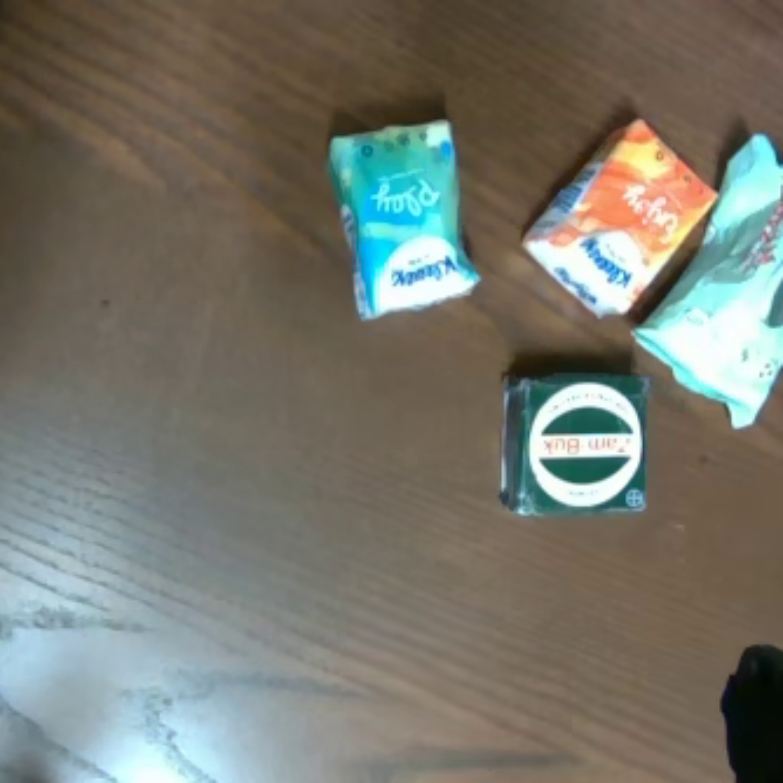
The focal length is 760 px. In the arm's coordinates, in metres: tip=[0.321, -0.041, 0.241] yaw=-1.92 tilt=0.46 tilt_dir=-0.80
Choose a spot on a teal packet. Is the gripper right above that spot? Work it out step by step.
Teal packet: at (725, 327)
Going straight down, the gripper lands at: (234, 474)
Gap right in the picture ≈ 0.215 m
Gap up in the picture ≈ 0.068 m
Picture right, in the arm's axes = (cos(yaw), sin(yaw)) = (cos(-1.92), sin(-1.92)) = (-0.342, -0.940)
Picture up, in the arm's axes = (-sin(yaw), cos(yaw)) = (0.940, -0.342)
Move = gap right × picture right + gap up × picture up = 0.215 × (-0.342, -0.940) + 0.068 × (0.940, -0.342) = (-0.010, -0.225) m
Target = tip + move = (0.321, -0.041) + (-0.010, -0.225) = (0.311, -0.266) m
Length of the move = √((-0.010)² + (-0.225)²) = 0.225 m
Lined up (within 0.02 m)? 0.225 ≥ 0.02, so no
